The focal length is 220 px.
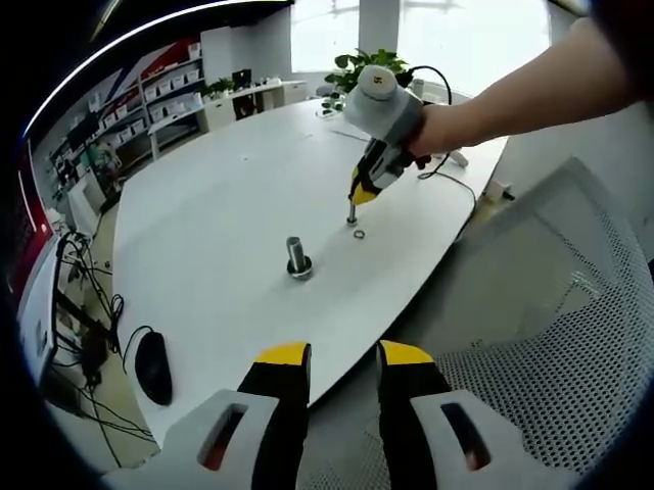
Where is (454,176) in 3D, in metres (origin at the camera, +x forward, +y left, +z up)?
(0.529, -0.320, 0.206)

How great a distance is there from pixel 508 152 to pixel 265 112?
227.3cm

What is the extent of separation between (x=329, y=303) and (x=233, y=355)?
14.8 cm

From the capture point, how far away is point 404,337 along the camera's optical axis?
255mm

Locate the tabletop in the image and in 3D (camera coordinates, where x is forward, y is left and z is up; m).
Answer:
[215,204], at (0.429, 0.289, 0.101)

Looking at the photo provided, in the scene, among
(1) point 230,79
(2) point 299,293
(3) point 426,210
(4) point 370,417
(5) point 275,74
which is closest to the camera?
(4) point 370,417

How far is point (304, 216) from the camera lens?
1.295ft

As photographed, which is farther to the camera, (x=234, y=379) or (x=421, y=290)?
(x=421, y=290)

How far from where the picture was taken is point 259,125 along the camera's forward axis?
83.4 cm

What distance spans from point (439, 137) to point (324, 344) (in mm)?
275

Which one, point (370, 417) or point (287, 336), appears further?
point (287, 336)

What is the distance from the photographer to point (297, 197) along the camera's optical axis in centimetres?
43.6

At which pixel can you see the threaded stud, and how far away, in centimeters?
(297,255), 27.5 centimeters

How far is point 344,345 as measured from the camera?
245 millimetres

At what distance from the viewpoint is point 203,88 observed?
2.147 meters

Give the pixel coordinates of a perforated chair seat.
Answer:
[552, 378]

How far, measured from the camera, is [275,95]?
2.737m

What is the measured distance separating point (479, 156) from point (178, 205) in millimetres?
1025

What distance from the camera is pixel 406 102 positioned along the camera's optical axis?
0.566ft

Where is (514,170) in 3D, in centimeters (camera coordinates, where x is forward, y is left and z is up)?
(164.7, -185.1, 83.0)
